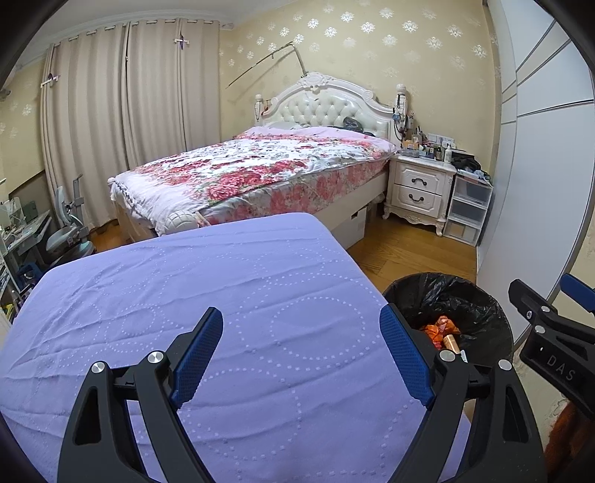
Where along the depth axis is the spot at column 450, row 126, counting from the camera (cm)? Depth: 146.1 centimeters.
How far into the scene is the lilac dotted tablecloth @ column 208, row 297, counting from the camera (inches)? I'd say 11.0 inches.
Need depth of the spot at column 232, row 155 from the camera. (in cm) Maybe 126.1 centimeters.
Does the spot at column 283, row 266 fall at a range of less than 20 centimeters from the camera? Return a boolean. False
